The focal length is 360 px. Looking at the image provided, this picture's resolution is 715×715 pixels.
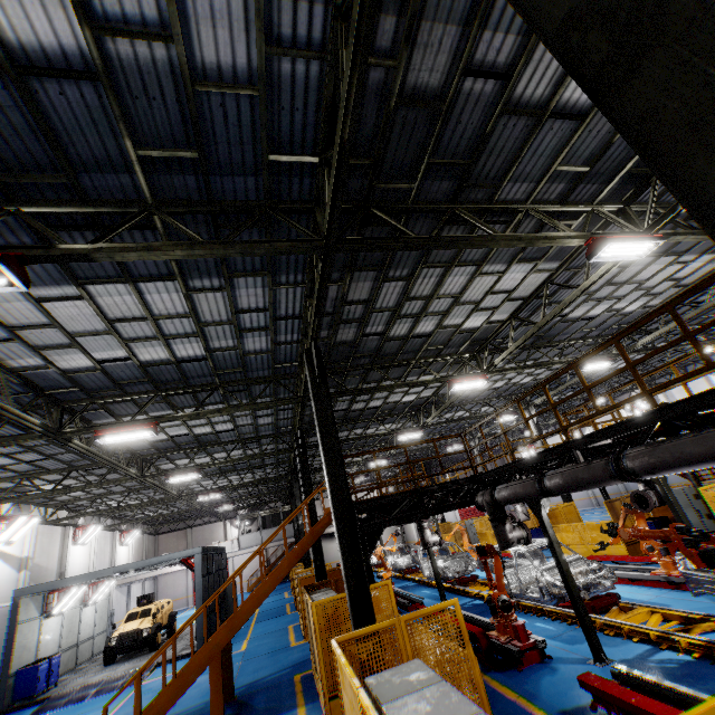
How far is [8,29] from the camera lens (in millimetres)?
3910

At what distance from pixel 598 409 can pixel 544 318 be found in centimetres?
546

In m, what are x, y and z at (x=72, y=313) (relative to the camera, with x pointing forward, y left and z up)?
(8.00, 6.38, 0.99)

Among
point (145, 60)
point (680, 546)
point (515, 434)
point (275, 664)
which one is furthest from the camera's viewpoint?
point (515, 434)

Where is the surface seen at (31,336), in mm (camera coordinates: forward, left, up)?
(8383, 7636, 485)

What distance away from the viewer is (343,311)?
1036 cm

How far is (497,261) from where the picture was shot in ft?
32.4

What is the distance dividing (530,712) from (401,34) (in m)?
11.0

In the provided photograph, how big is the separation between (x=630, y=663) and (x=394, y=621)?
18.6 feet

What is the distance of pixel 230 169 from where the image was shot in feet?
19.2

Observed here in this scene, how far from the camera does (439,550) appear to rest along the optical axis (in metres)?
20.9

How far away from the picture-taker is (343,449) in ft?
90.7

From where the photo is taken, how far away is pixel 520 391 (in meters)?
23.7

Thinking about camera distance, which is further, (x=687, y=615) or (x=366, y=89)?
(x=687, y=615)

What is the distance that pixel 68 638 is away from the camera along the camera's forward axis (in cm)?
1966

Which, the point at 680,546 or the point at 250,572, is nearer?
the point at 680,546

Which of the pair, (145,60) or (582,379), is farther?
(582,379)

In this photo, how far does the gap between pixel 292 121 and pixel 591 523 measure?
19208 millimetres

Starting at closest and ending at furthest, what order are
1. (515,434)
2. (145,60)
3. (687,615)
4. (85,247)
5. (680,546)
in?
(145,60), (680,546), (85,247), (687,615), (515,434)

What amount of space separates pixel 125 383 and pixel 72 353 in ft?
6.81

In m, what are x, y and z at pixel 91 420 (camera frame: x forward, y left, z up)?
(13.11, 9.77, -2.31)

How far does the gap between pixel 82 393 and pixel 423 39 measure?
12738 mm

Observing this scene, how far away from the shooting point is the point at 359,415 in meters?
20.2
